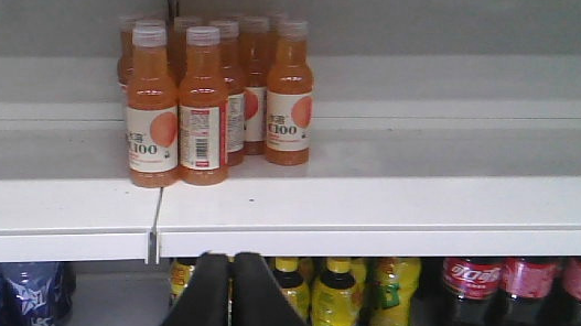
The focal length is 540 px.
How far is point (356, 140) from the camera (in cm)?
86.4
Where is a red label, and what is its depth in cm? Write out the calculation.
Pixel: (526, 279)
Edges: (502, 274), (551, 282)
Apparent size = sqrt((551 - 502)**2 + (282 - 274)**2) = 50 px
Real size ~ 6.9 cm
Depth = focal length * real size / apparent size = 540 * 6.9 / 50 = 74.5 cm
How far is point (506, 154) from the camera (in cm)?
80.9
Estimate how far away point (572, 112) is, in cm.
91.3
